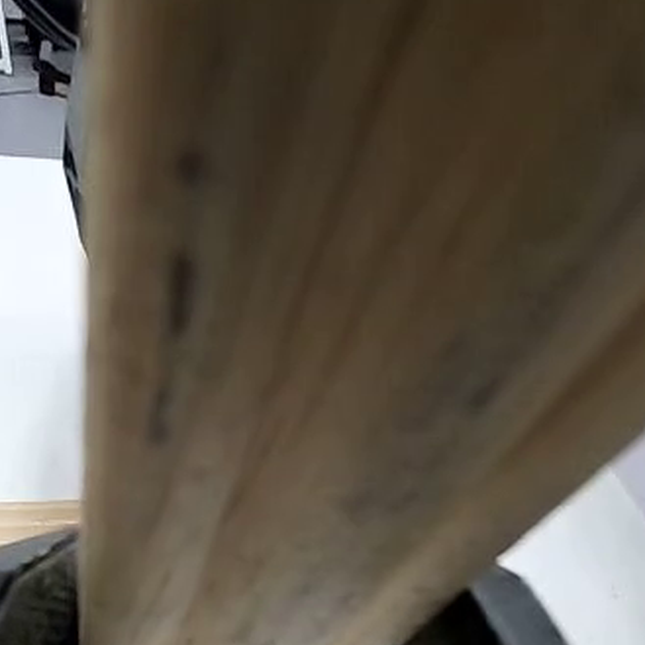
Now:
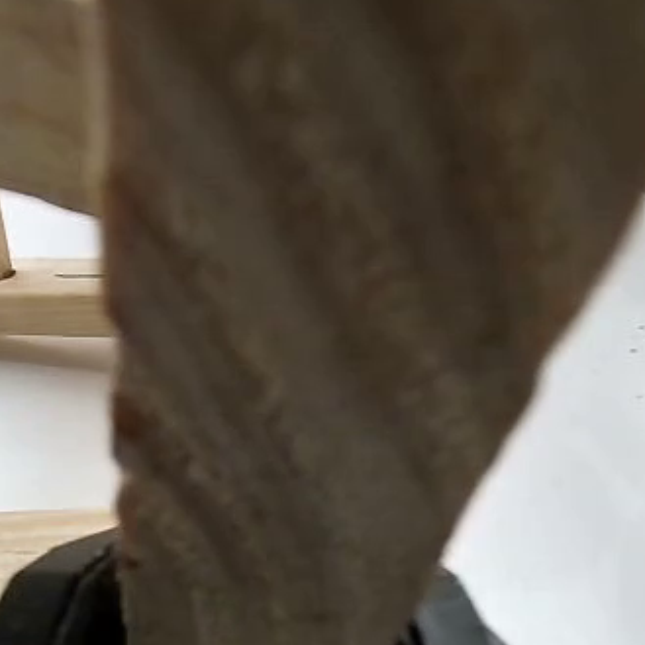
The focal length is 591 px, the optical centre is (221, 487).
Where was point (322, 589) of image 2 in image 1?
moved
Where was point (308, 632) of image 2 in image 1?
moved
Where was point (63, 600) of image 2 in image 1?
on the gripper
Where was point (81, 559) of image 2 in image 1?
on the gripper
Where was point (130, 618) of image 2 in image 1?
on the gripper
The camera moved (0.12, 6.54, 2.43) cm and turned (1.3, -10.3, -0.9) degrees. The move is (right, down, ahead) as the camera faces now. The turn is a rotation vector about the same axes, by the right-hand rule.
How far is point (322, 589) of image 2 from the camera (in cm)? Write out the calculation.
Same point in image 1: it moved, so can't triangulate
Estimated depth ≈ 6.0 cm
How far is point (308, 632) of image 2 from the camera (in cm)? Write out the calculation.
Same point in image 1: it moved, so can't triangulate
Estimated depth ≈ 6.3 cm
